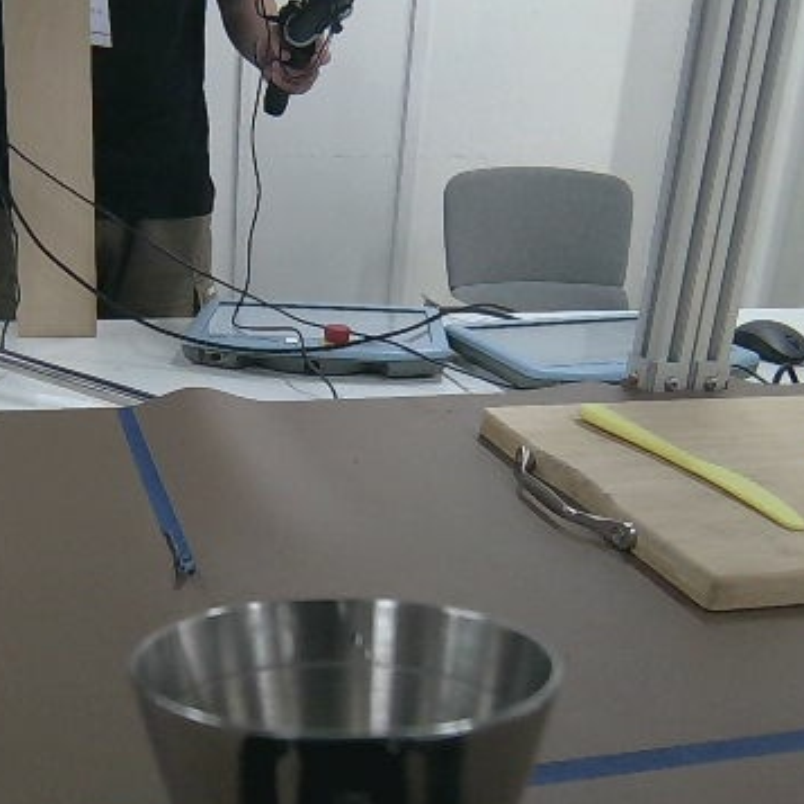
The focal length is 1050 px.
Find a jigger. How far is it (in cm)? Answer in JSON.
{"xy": [343, 791], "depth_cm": 16.5}
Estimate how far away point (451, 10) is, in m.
2.533
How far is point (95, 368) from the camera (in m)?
1.145
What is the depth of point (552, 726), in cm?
36.6
